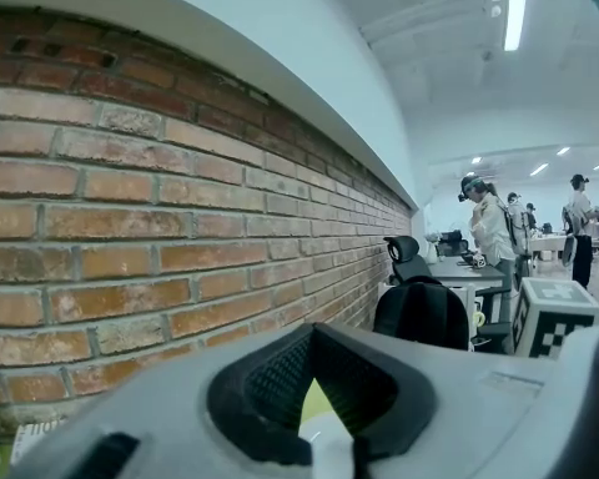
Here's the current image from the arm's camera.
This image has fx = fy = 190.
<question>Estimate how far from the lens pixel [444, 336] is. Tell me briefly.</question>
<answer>16.4in or so.</answer>
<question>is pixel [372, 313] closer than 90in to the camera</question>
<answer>Yes</answer>
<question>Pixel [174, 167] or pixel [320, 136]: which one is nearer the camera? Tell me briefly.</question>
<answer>Pixel [174, 167] is closest.</answer>
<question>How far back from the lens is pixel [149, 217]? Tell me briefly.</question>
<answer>Roughly 10.3in from the viewpoint.</answer>
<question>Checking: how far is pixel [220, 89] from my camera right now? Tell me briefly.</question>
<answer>Estimated at 13.8in.</answer>
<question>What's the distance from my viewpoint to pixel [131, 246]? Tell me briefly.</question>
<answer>I'd say 9.4in.</answer>
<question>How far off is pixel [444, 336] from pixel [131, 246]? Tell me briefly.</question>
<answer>About 29.2in, straight-line.</answer>
